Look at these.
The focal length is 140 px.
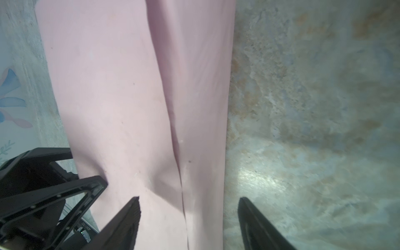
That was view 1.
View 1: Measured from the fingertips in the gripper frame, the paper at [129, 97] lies 3.8 cm to the left, 6.1 cm up and 2.9 cm forward.
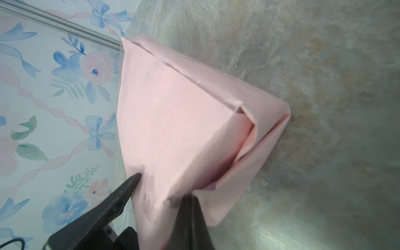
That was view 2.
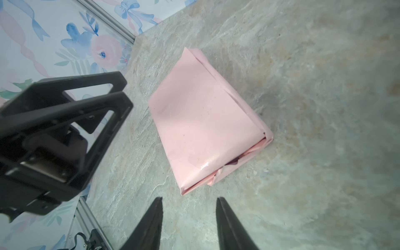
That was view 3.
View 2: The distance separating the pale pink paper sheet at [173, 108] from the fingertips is 6.2 cm.
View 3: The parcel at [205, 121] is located 12.6 cm from the end effector's fingertips.
